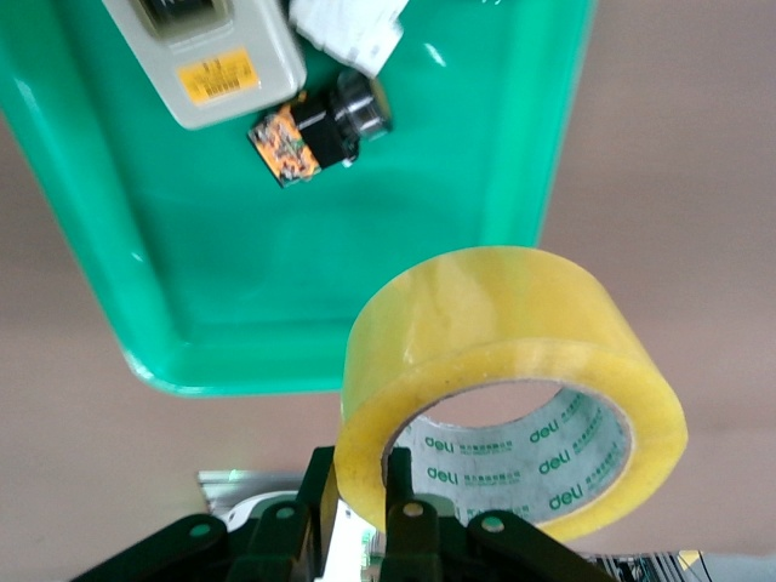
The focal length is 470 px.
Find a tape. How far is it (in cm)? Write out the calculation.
Position in the image: (486, 315)
Endpoints: (344, 381), (678, 403)
Size in the image = sqrt((678 - 344)**2 + (403 - 381)**2) = 335 px
Real size ~ 9.8 cm
Distance from the camera = focal length * real size / size in the image = 470 * 9.8 / 335 = 13.7 cm
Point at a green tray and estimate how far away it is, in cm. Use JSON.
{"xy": [233, 281], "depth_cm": 31.8}
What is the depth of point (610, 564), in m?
0.682
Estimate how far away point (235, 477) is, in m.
0.477
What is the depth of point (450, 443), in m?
0.202
